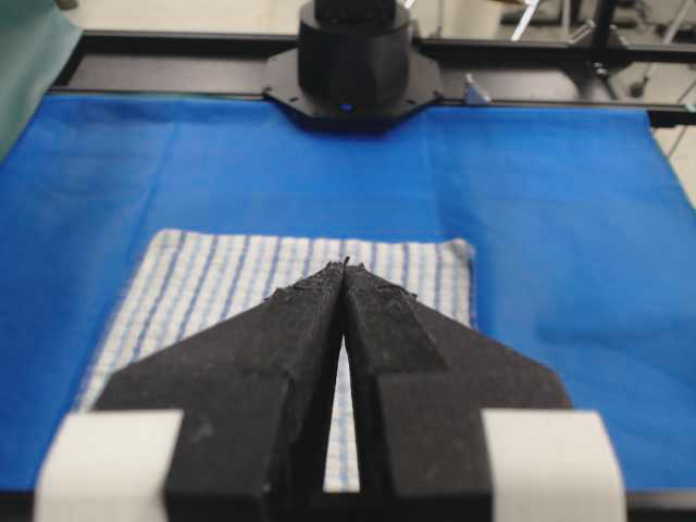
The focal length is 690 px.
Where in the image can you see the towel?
(218, 283)

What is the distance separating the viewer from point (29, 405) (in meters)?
0.090

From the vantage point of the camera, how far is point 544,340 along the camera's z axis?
12.4 cm

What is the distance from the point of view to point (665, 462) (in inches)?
3.46

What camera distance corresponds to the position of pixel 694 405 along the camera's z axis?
0.088 meters
